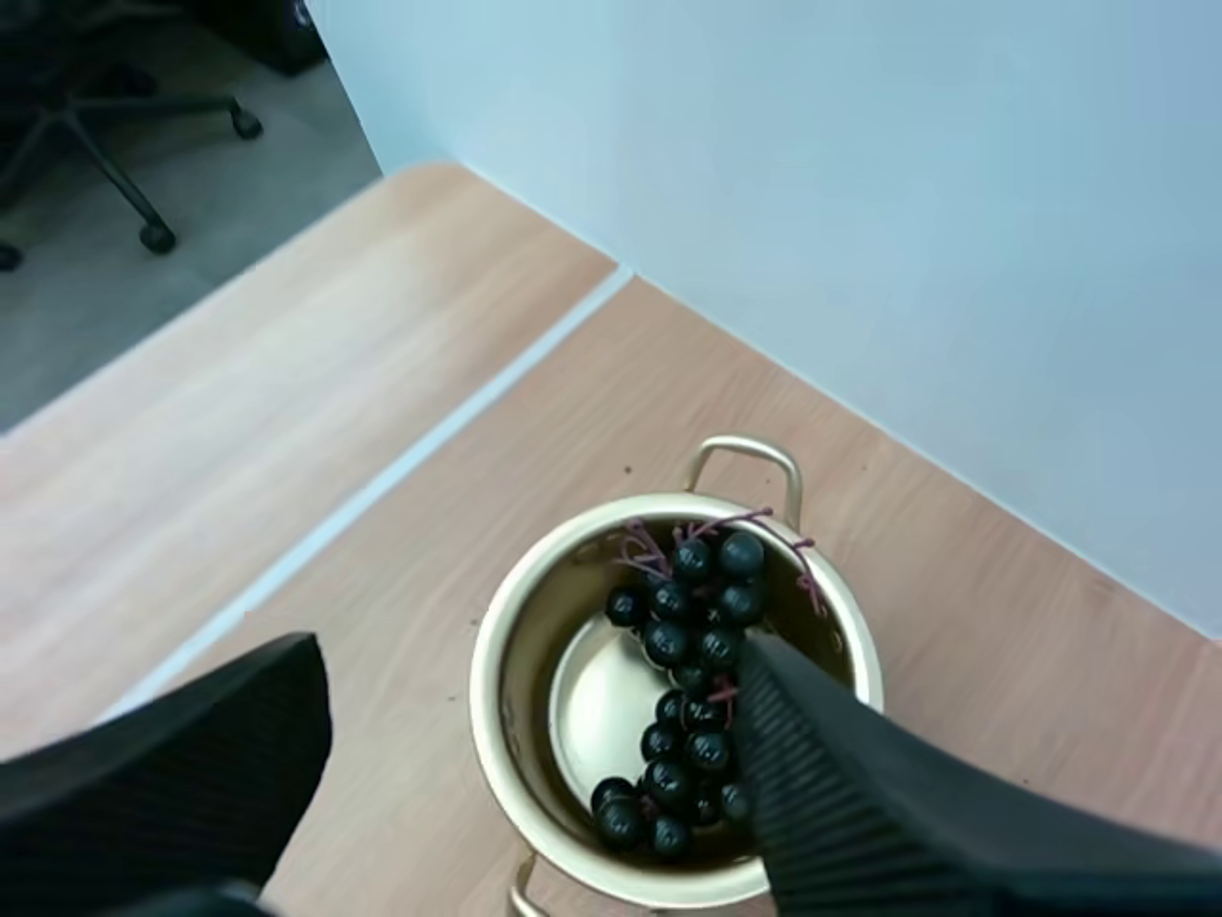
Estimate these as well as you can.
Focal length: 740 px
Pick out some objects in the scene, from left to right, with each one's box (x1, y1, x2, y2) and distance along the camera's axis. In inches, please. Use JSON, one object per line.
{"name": "black office chair", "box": [0, 634, 332, 917], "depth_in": 3.3}
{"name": "gold metal pot", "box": [470, 436, 882, 917], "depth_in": 14.2}
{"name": "black grape bunch", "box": [590, 508, 771, 862], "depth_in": 12.8}

